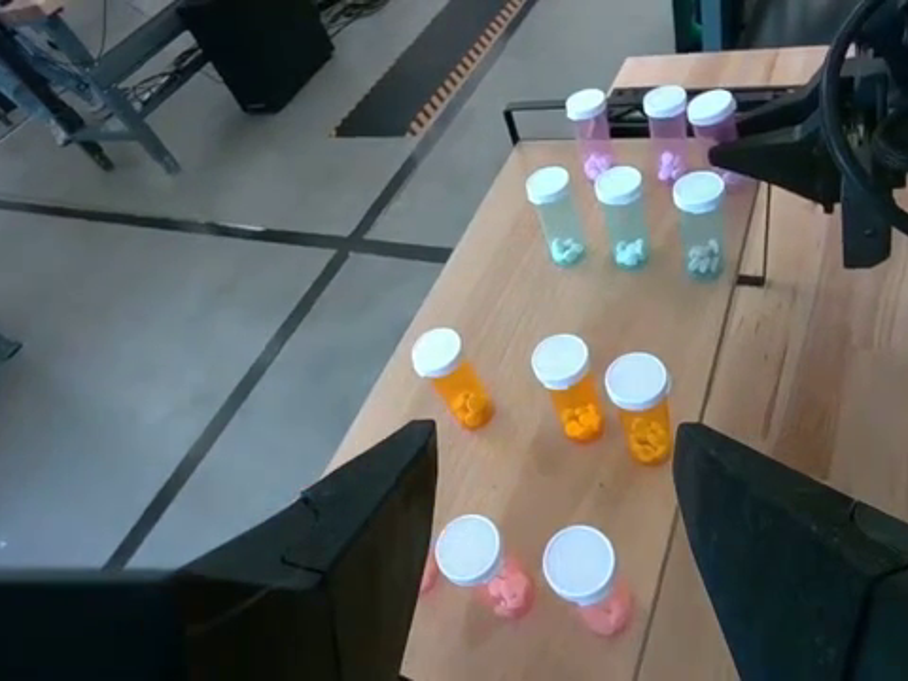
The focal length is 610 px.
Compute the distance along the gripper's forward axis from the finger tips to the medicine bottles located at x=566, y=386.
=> About 0.162 m
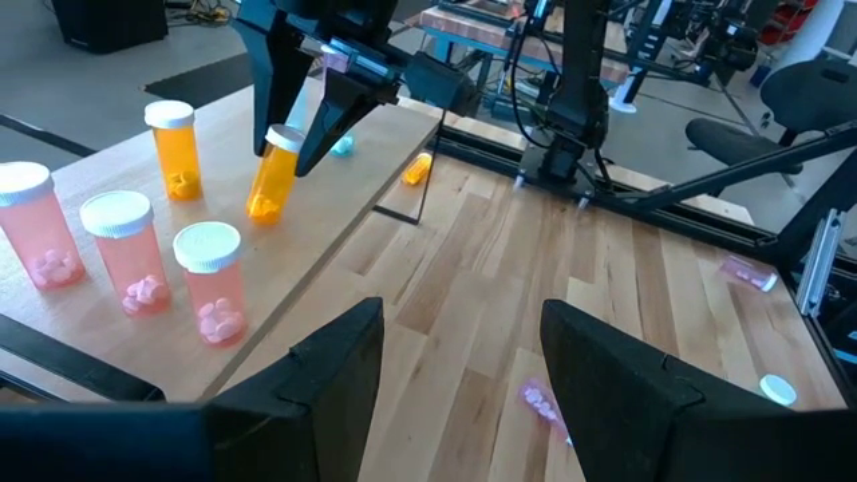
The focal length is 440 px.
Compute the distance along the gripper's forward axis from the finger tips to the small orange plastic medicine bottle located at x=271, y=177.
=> About 0.180 m
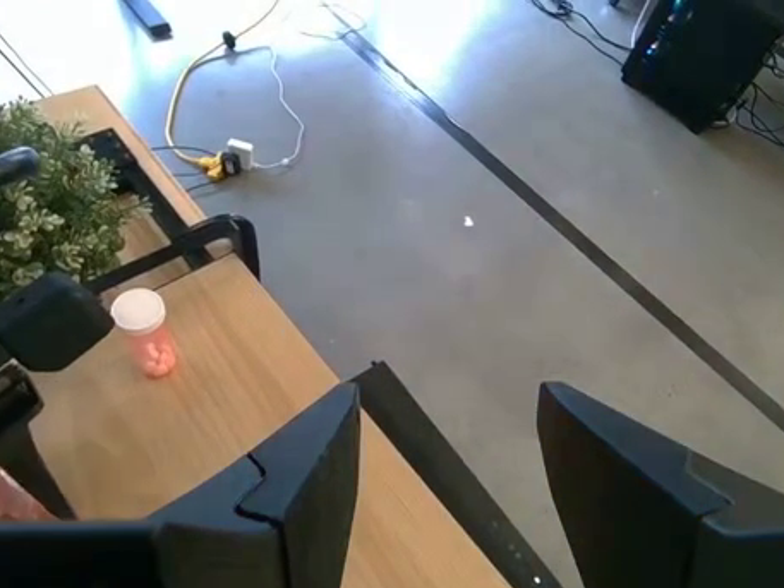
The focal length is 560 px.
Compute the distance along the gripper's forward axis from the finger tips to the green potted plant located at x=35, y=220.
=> About 0.246 m
